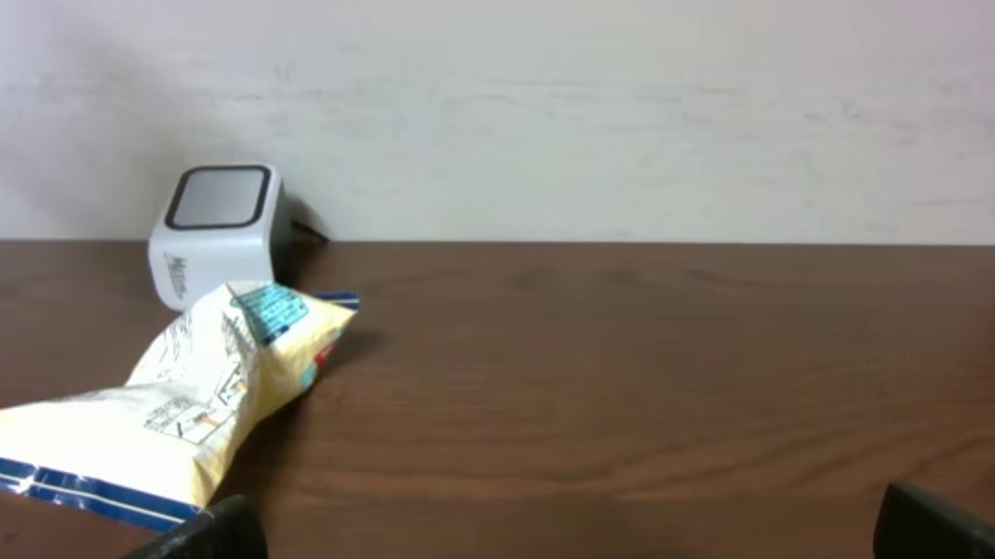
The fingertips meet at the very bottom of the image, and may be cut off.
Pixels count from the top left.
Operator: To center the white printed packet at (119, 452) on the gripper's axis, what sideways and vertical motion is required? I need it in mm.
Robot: 197 to the left / 88 down
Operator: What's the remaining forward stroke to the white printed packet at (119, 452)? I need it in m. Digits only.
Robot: 0.144
